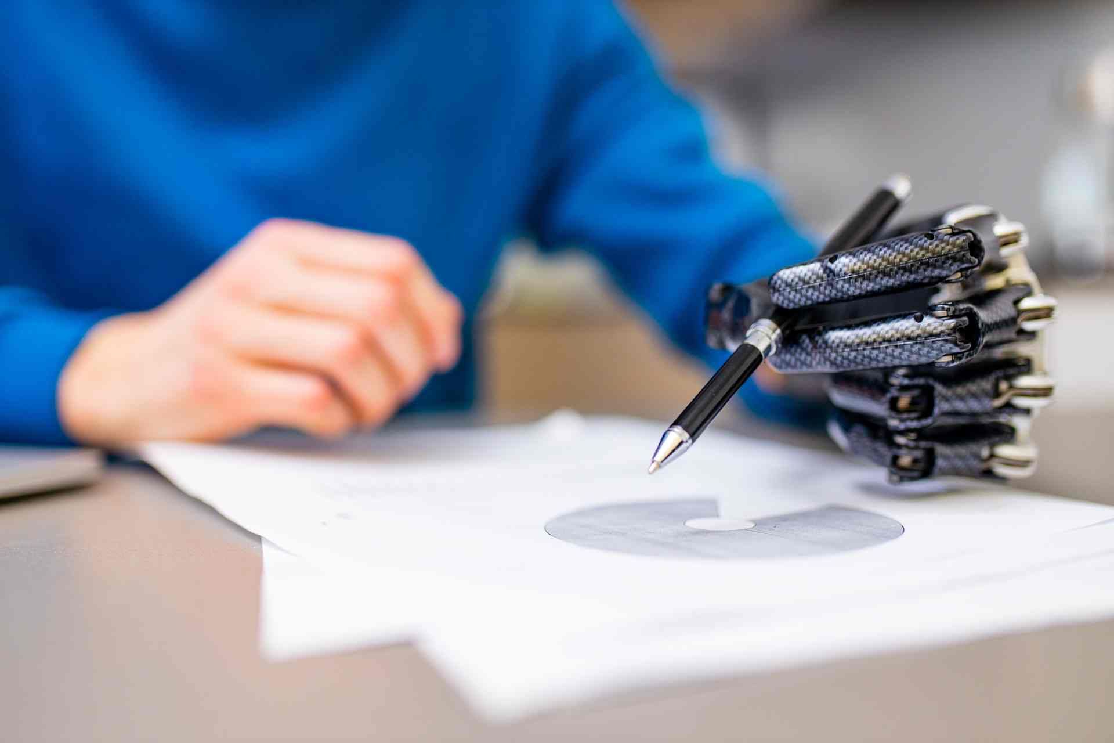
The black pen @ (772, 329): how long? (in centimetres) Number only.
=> 13.0
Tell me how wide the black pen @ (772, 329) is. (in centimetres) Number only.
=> 0.9
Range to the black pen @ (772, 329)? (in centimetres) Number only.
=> 46.6
